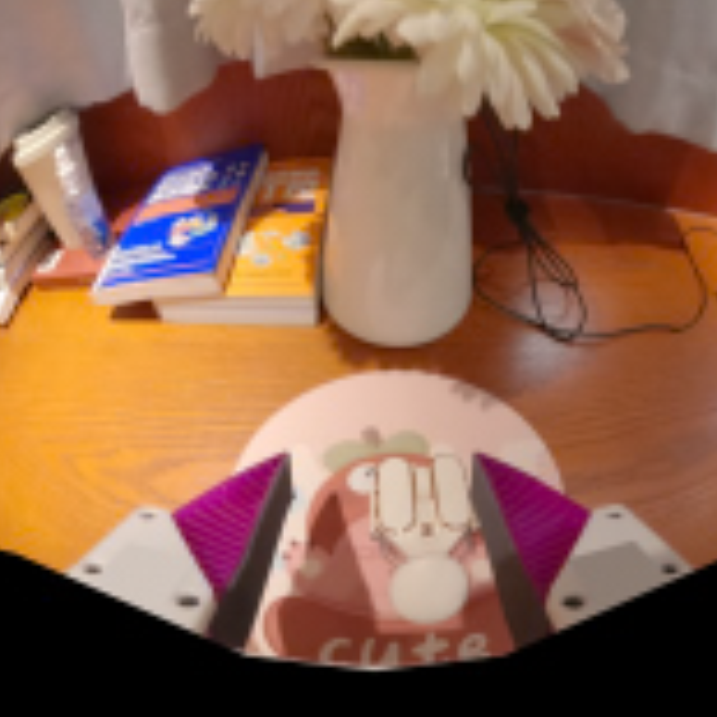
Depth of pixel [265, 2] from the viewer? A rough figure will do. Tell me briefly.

From the lens, pixel [265, 2] is about 10 cm away.

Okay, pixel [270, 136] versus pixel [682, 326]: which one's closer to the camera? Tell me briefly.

Of the two, pixel [270, 136] and pixel [682, 326], the one nearest the camera is pixel [682, 326].

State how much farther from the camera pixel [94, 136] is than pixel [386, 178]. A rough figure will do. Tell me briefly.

Measured from the camera, pixel [94, 136] sits behind pixel [386, 178] by 16 cm.

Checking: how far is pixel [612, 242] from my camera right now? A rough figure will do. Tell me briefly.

From where the picture was taken, pixel [612, 242] is about 39 cm away.

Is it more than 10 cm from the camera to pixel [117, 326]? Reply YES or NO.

YES

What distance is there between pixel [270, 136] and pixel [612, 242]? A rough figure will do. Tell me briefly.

Going straight from pixel [270, 136] to pixel [612, 242] covers 42 cm.

